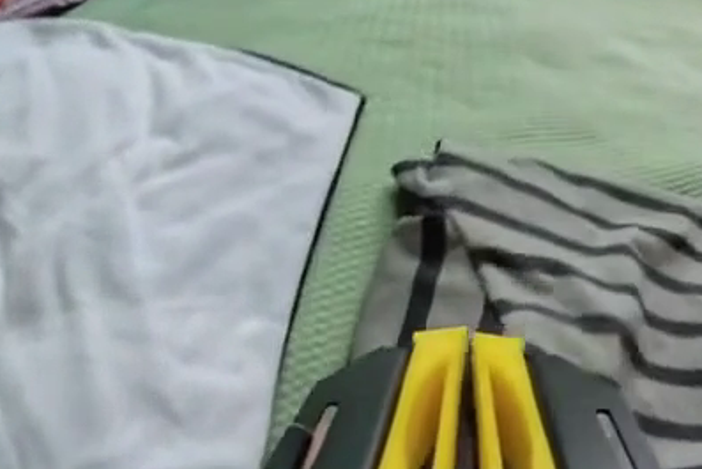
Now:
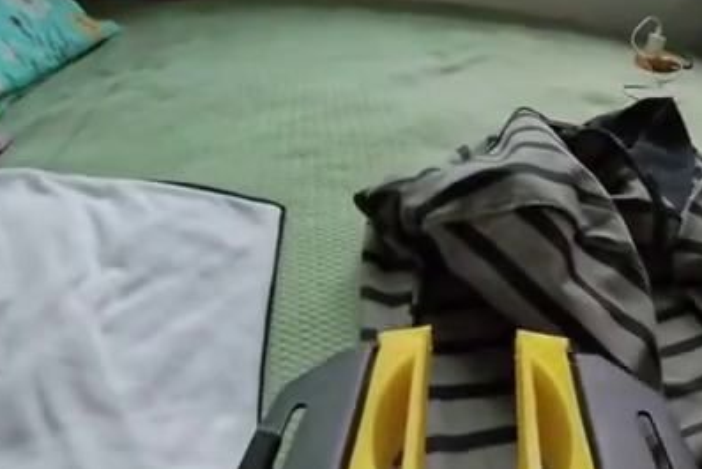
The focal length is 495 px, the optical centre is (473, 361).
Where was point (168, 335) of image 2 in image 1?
[209, 219]
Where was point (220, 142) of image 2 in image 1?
[310, 18]
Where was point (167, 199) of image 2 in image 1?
[237, 70]
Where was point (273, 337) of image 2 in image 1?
[324, 238]
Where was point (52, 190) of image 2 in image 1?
[116, 46]
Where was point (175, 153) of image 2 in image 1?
[260, 23]
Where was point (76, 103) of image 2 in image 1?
out of view
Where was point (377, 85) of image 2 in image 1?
out of view
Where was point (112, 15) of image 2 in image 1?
out of view
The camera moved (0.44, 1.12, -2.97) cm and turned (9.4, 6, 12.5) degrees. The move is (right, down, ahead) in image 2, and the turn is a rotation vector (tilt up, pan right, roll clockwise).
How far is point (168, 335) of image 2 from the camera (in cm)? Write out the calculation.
Match in image 1: (209, 219)
Lens distortion: too large to triangulate
Depth ≈ 23.9 cm
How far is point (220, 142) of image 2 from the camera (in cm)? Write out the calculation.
Match in image 1: (310, 18)
Lens distortion: too large to triangulate
Depth ≈ 44.7 cm
